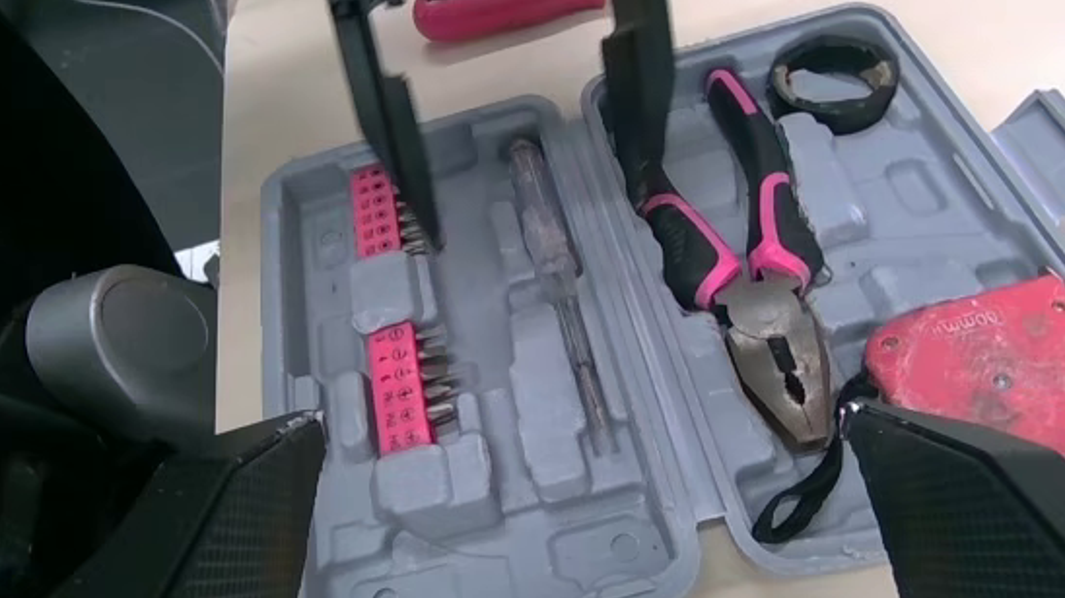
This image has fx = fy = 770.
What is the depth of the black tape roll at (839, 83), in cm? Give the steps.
Real size ~ 4.3 cm
Opposite edges: (774, 64), (891, 99)
Size in pixels = sqrt((891 - 774)**2 + (99 - 64)**2) = 122 px
Depth = focal length * real size / size in pixels = 770 * 4.3 / 122 = 27.1 cm
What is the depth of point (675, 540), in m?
0.200
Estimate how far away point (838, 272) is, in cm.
24.0
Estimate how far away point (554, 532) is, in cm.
21.5
